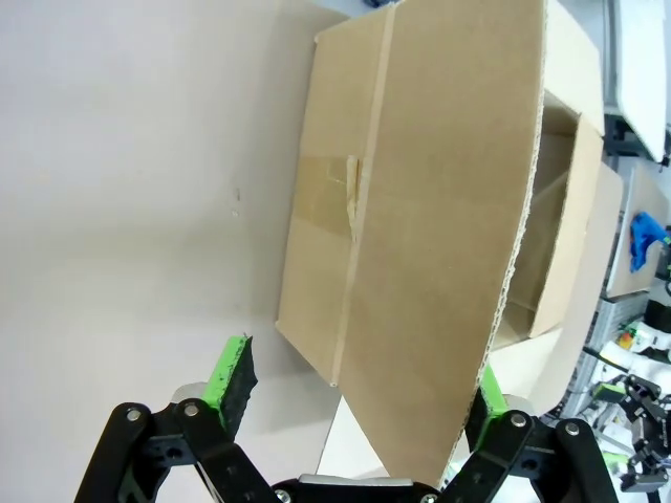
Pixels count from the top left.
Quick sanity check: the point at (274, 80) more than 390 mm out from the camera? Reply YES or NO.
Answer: NO
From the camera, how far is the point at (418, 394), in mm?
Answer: 148 mm
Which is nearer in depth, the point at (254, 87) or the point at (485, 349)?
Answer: The point at (485, 349)
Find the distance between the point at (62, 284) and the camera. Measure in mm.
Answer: 231 mm
